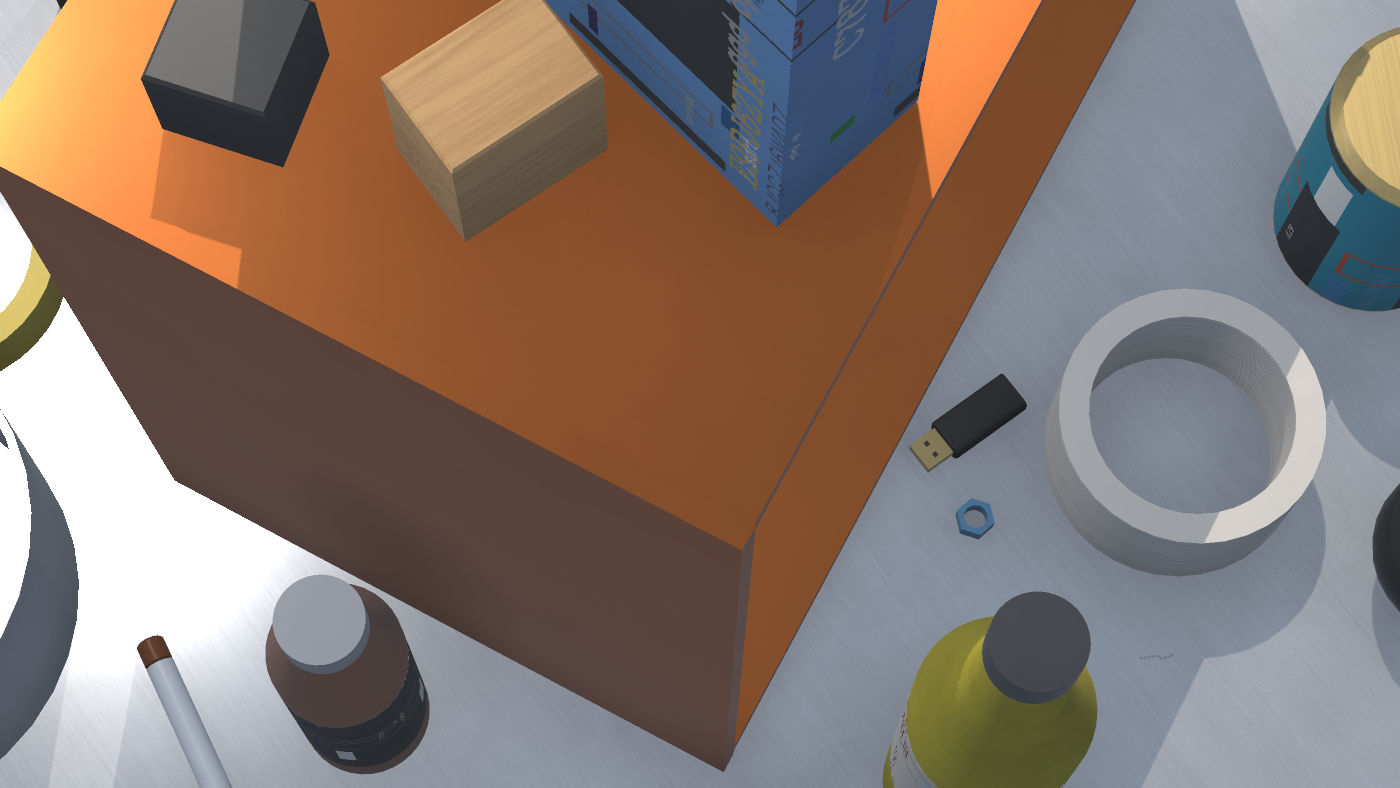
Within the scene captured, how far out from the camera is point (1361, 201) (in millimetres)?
1019

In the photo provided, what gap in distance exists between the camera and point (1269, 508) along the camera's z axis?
1.032 m

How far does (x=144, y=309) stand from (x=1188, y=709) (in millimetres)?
431

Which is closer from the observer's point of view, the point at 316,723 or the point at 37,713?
the point at 316,723

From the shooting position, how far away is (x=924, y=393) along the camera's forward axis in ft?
3.579

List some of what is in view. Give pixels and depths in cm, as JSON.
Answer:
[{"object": "bottle", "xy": [347, 674], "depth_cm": 93.2}, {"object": "block", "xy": [497, 112], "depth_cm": 73.0}]

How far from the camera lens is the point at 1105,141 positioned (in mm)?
1128

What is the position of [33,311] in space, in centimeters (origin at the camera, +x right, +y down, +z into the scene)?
(-25.3, -3.1, 107.8)

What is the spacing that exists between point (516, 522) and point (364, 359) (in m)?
0.103

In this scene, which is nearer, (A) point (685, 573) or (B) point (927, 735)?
(A) point (685, 573)

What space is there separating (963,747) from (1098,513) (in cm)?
17.5

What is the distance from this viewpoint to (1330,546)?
107.7 cm

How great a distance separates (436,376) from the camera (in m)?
0.760

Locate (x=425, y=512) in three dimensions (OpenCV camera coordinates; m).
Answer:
(-0.087, 0.038, 0.903)

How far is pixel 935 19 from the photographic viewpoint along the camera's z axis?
0.794 m

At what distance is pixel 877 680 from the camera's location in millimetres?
1060

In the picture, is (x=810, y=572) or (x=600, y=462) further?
(x=810, y=572)

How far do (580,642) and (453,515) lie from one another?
0.325 feet
